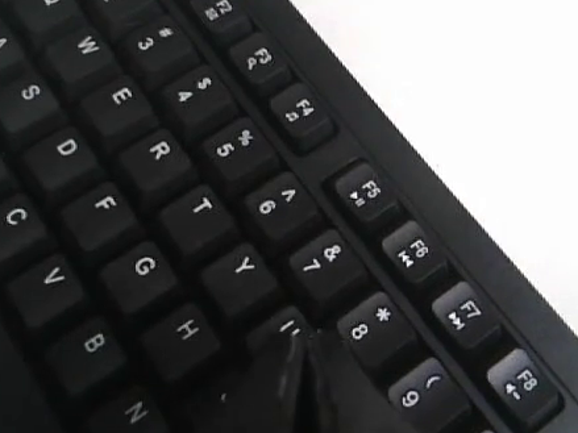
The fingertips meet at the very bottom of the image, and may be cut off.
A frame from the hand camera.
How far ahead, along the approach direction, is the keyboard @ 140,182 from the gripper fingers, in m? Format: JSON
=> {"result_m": 0.053}
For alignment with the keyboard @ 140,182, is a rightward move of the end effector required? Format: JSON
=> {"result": false}
